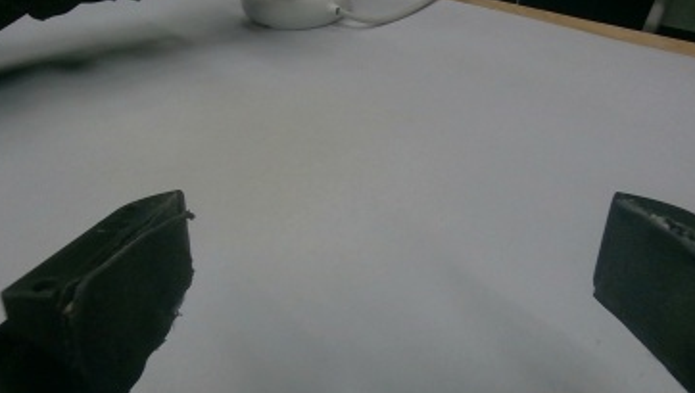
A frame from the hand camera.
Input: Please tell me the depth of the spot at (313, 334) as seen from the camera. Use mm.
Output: Close to 170 millimeters.
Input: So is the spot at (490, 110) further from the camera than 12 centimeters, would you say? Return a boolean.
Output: True
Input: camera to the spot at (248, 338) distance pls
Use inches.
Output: Its depth is about 6.7 inches.
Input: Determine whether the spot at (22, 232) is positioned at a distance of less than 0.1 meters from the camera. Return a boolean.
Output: False
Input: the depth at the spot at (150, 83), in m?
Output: 0.336 meters or so.
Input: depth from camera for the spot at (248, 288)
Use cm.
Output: 18.7 centimeters, roughly.
